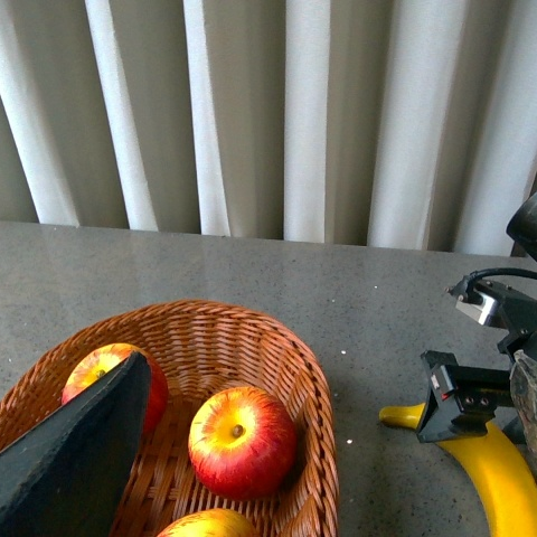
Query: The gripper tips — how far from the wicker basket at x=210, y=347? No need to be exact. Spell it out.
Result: Thirteen inches.
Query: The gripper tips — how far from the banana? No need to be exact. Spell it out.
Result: Eleven inches.
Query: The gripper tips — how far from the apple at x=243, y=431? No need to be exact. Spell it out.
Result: Eight inches.
